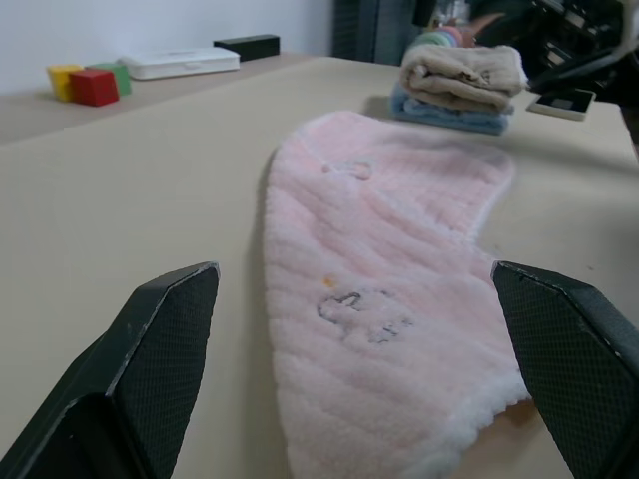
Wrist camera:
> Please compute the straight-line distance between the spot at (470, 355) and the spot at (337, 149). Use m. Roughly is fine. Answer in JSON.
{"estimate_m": 0.28}
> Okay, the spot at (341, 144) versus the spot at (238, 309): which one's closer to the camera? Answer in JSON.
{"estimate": "spot at (238, 309)"}
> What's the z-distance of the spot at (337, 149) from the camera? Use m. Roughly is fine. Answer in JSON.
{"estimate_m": 0.42}
